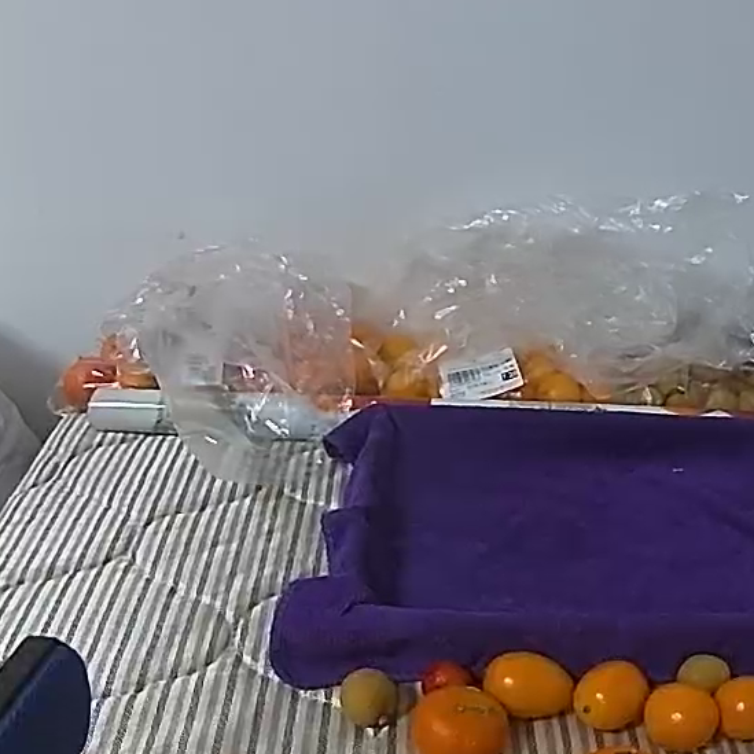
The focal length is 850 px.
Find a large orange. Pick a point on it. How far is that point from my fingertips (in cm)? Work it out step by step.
Where the fingertips would meet: at (443, 621), depth ≈ 13.1 cm
Large orange: at (456, 724), depth ≈ 34.0 cm
Ahead = object depth - fingertip depth = 34.0 - 13.1 = 20.9 cm
Right of the fingertips ≈ 0.5 cm
Down from the fingertips ≈ 10.2 cm
Total distance = sqrt(ahead^2 + right^2 + down^2) = sqrt(20.9^2 + 0.5^2 + 10.2^2) = 23.3 cm
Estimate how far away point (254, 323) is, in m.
0.599
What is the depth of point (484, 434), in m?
0.557
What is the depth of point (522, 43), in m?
0.600
